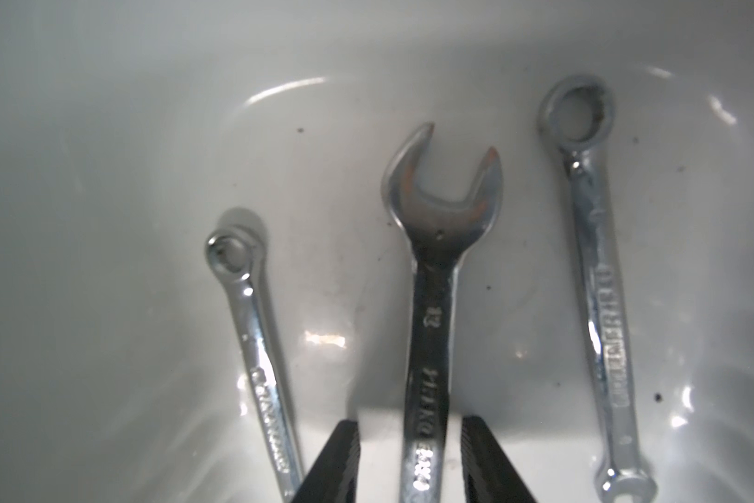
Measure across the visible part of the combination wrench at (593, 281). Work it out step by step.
Actual size ≈ 12.0 cm
Edge pixels: (571, 77), (618, 497)
Size in pixels = √((618 − 571)² + (497 − 77)²) = 423 px
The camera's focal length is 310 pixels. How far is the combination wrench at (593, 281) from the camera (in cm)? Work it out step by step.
Depth = focal length × actual size / size in pixels = 310 × 12.0 / 423 = 8.8 cm
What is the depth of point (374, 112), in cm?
7.1
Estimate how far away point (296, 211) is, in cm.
8.0
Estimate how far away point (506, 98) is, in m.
0.070
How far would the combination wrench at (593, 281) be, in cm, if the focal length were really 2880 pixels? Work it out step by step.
Depth = focal length × actual size / size in pixels = 2880 × 12.0 / 423 = 81.7 cm
